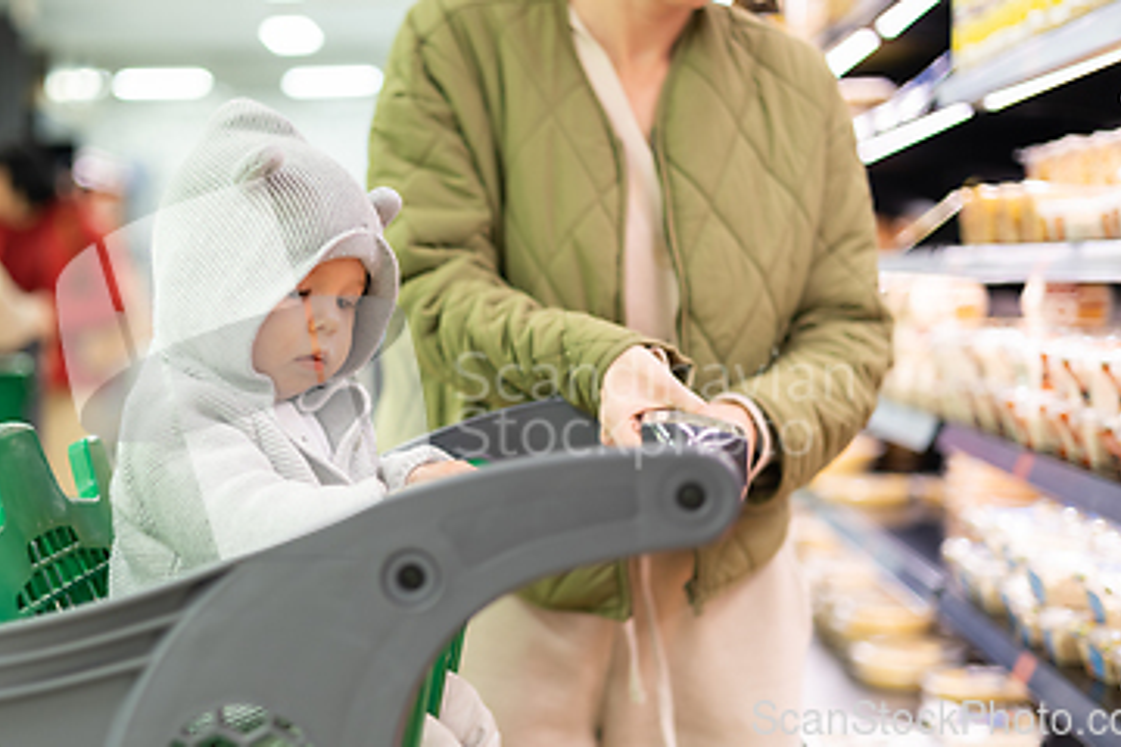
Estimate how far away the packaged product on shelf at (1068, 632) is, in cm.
207.2
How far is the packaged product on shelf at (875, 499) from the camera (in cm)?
338.3
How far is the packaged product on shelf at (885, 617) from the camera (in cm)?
318.7
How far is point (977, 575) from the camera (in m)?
2.506
